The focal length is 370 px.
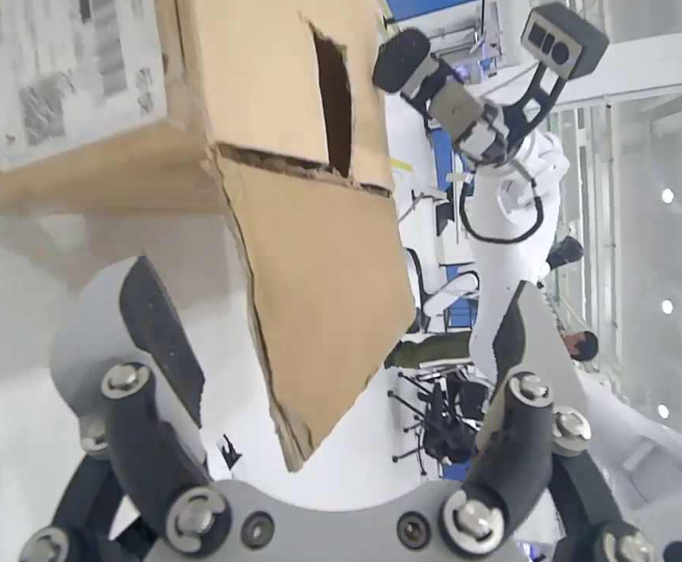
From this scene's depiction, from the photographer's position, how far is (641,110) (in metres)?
5.473

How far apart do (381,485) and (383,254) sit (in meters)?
3.205

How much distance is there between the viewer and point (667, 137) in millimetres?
5142

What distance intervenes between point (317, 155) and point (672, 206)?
713.5cm

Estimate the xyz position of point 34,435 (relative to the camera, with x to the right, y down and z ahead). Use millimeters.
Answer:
(-175, 89, 204)

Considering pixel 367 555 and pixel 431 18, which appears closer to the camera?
pixel 367 555

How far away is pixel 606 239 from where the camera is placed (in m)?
5.956

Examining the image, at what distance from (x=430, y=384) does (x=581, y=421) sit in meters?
3.985

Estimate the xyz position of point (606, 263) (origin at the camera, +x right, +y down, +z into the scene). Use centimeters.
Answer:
(433.8, -28.0, 600.0)

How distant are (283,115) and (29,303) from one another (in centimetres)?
18.5

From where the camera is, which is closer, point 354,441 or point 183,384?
point 183,384

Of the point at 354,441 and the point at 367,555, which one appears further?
the point at 354,441

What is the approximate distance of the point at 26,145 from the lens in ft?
0.502

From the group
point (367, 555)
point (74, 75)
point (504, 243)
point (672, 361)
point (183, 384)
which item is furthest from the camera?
point (672, 361)

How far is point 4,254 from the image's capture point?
0.642 feet

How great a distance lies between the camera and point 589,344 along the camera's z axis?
2.665 meters

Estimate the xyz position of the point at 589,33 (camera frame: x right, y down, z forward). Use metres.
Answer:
(0.195, -0.194, 0.275)

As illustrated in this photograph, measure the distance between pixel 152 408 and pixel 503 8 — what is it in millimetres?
6959

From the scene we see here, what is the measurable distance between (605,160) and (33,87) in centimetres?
747.3

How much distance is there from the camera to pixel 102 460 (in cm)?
8.0

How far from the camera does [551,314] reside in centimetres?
10.6

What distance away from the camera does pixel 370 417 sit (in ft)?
9.649

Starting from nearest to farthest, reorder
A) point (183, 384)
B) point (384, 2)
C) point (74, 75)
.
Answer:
point (183, 384), point (74, 75), point (384, 2)
